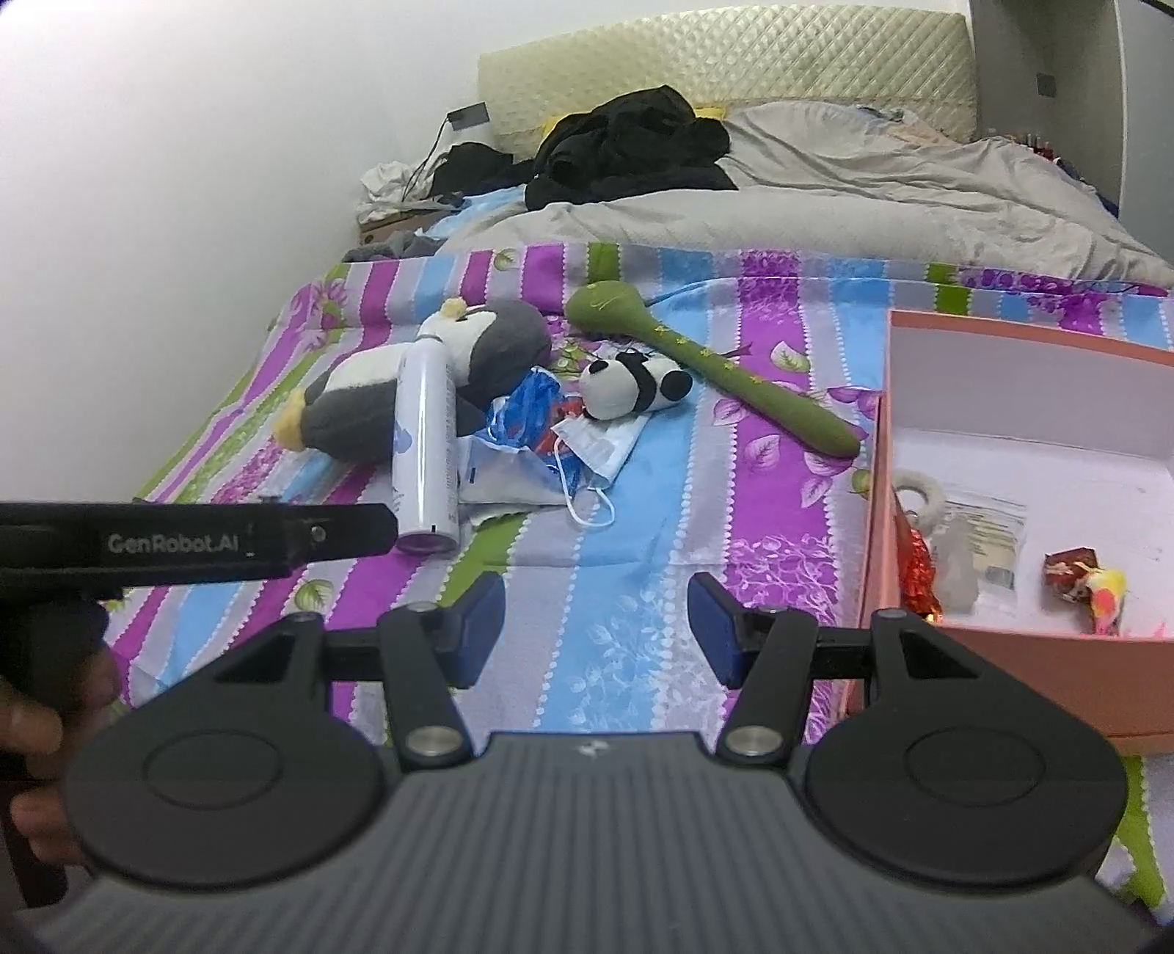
how long is the small panda plush @ x=633, y=382 actually, not in the image
Answer in cm. approx. 10.3 centimeters
In the actual world, the long green plush @ x=601, y=306 is how far from the white spray can @ x=425, y=392, in cm? approx. 27.7 centimeters
10 centimeters of clearance, enough for the small panda plush @ x=633, y=382? (yes/no) yes
